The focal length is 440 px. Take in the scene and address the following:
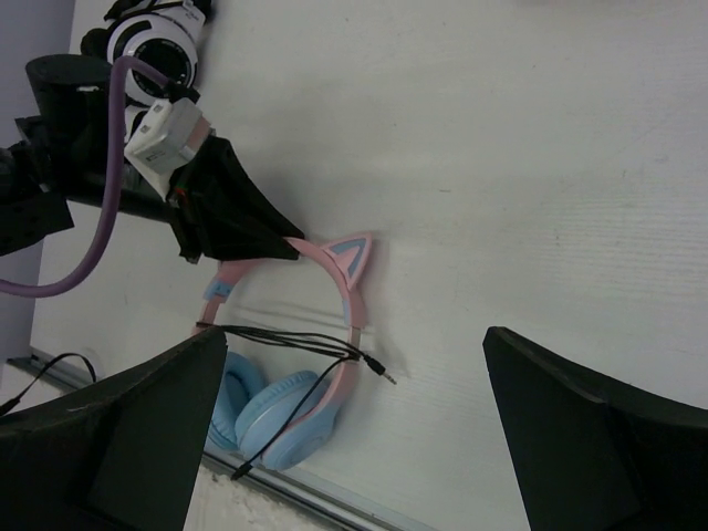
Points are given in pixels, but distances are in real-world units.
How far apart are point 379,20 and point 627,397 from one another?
0.409 metres

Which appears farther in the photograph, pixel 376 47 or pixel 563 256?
pixel 376 47

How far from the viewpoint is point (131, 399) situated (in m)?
0.089

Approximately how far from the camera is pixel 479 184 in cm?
34.1

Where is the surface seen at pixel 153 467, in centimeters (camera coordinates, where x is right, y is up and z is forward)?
(-4.7, -4.5, 9.7)

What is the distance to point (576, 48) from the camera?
12.25 inches

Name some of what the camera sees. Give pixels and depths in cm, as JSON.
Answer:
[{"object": "earcups", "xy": [277, 415], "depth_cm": 34.5}]

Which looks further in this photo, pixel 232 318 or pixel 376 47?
pixel 232 318

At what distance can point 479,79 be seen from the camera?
0.347 metres

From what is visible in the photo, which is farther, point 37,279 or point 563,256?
point 37,279

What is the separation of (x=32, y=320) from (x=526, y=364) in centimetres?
88.5

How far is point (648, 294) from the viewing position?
27.8 cm

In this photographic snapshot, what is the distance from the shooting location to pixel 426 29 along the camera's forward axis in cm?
37.5

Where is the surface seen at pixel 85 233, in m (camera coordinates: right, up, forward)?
(-0.410, 0.052, 0.645)

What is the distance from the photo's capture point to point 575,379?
0.095m

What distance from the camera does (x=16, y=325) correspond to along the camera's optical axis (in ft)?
2.404

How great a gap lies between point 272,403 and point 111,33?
0.430 metres

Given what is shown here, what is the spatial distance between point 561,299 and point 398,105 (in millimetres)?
213
